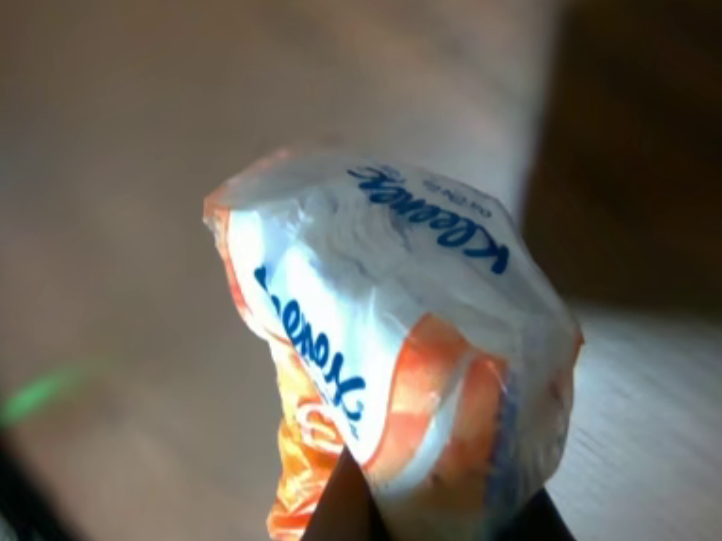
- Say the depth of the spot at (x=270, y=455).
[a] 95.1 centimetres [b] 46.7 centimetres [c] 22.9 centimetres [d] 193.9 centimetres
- c
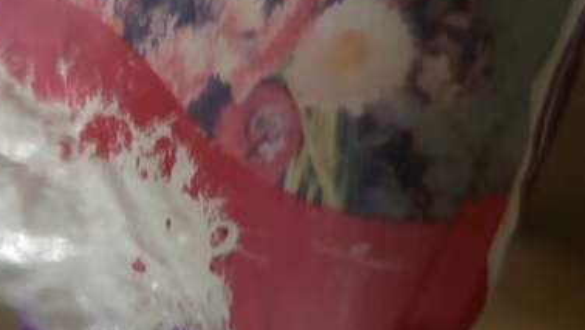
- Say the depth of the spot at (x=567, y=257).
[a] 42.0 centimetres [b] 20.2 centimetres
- b
